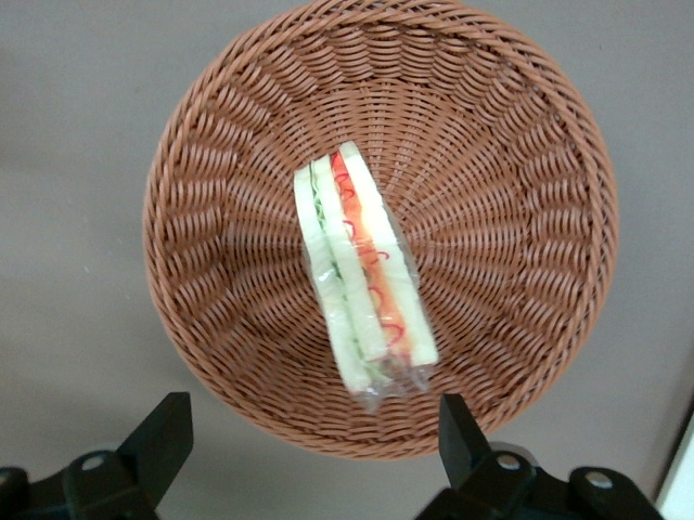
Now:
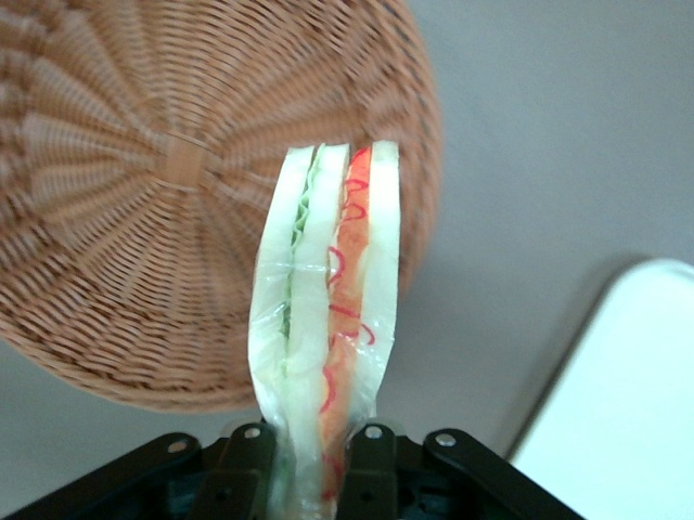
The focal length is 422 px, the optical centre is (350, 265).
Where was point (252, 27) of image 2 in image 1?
[422, 122]
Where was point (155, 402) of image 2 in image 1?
[394, 451]
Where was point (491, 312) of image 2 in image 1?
[650, 318]
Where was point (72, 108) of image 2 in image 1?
[273, 216]
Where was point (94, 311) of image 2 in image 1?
[313, 382]
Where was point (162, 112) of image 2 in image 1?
hidden
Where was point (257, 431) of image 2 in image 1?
on the gripper
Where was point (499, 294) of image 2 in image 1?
[655, 301]
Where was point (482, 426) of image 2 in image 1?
[654, 418]
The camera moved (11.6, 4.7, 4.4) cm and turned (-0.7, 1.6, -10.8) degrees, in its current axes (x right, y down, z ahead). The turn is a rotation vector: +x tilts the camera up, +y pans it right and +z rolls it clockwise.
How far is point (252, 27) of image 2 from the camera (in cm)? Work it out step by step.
Match in image 1: (422, 122)
Lens distortion: small
With the camera's turn undone = (422, 122) rotated by (0.7, -1.6, 10.8) degrees = (436, 132)
Parallax in x = 436 - 252 = 184 px
Pixels from centre = 436 - 350 = 86 px
Depth = (focal length * move right - pixels from centre * move ahead) / parallax = (422 * 11.6 - 86 * 4.4) / 184 = (4895.2 - 378.4) / 184 = 4516.8 / 184 = 24.5 cm
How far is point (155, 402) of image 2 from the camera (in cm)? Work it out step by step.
Match in image 1: (394, 451)
Lens distortion: small
With the camera's turn undone = (394, 451) rotated by (0.7, -1.6, 10.8) degrees = (347, 448)
Parallax in x = 347 - 155 = 192 px
Pixels from centre = 347 - 350 = -3 px
Depth = (focal length * move right - pixels from centre * move ahead) / parallax = (422 * 11.6 - (-3) * 4.4) / 192 = (4895.2 - (-13.2)) / 192 = 4908.4 / 192 = 25.6 cm
